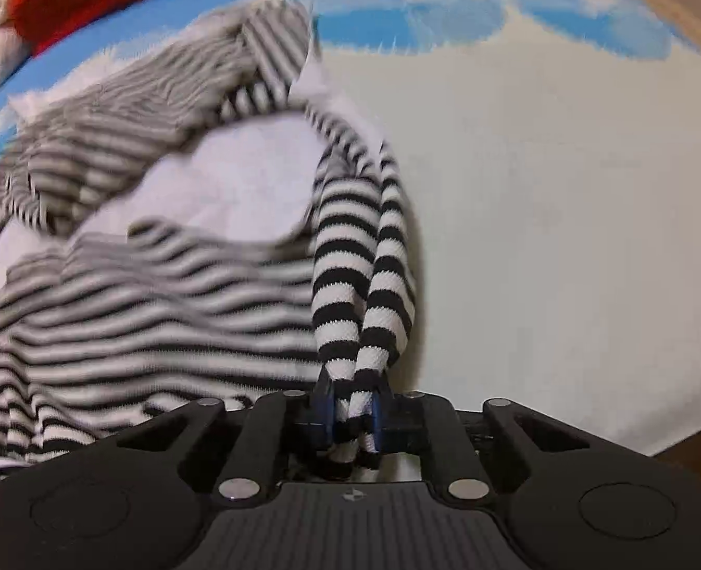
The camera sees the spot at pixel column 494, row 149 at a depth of 25.1 centimetres.
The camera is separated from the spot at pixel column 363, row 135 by 22.6 centimetres.
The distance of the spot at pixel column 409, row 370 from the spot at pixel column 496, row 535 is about 14.0 centimetres.
